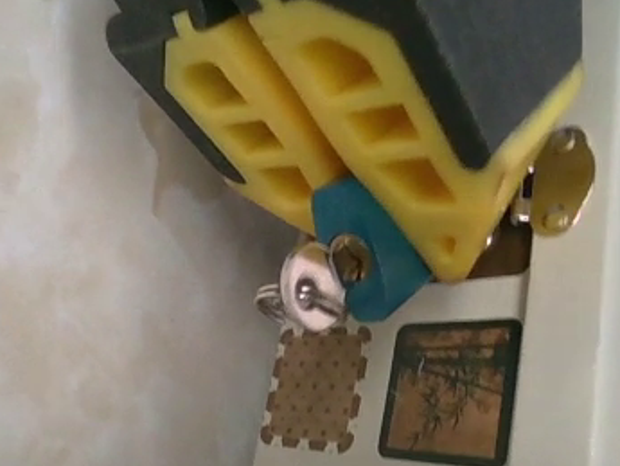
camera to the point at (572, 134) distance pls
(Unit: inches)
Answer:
5.2 inches
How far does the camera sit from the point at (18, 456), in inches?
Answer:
6.4 inches
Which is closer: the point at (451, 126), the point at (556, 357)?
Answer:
the point at (451, 126)
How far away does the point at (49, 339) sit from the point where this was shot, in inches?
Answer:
6.9 inches
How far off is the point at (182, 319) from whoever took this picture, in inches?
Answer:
7.8 inches
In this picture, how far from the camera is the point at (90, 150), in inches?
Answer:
7.5 inches
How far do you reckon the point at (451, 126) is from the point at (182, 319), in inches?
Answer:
4.7 inches
